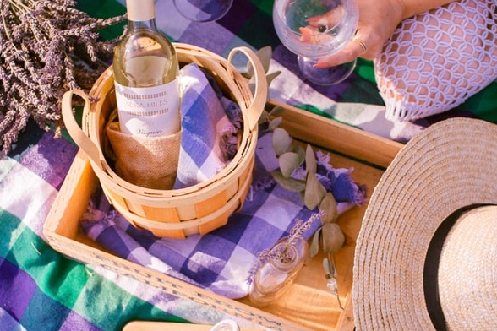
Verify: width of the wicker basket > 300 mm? no
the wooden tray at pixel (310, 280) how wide 295 mm
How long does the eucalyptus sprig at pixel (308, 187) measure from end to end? 353 mm
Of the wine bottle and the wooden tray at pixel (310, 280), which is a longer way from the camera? the wooden tray
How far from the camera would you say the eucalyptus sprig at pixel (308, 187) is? 1250 mm
